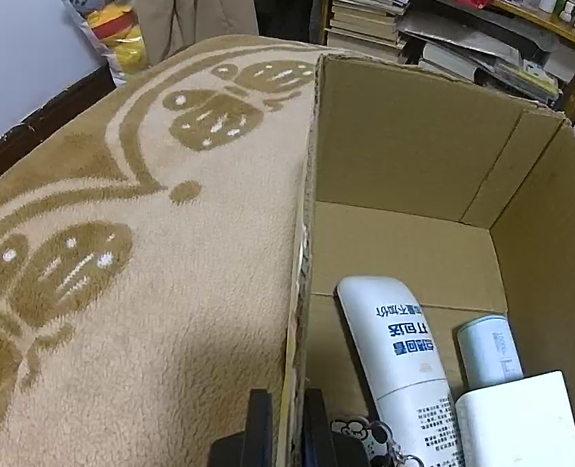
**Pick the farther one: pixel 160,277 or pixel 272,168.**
pixel 272,168

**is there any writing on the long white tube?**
yes, it has printed characters on it.

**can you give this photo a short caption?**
an open cardboard box with a few small items in it, sitting by a tan and brown patterned blanket.

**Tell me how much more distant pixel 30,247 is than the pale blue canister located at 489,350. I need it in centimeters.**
7.2

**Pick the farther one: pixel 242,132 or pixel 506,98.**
pixel 242,132

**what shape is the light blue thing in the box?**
it's roughly a cylinder.

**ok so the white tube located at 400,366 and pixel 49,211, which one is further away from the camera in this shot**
pixel 49,211

